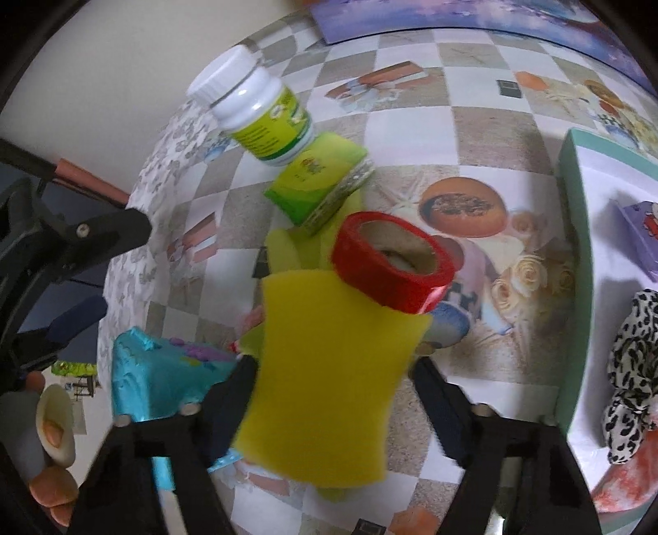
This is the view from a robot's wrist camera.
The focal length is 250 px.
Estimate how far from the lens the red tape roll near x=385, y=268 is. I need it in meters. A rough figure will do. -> 0.09 m
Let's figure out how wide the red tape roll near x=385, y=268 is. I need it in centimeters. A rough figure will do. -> 5 cm
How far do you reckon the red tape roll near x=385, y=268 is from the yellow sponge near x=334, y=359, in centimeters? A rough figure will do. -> 4 cm
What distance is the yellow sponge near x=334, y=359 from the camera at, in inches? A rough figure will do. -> 4 in
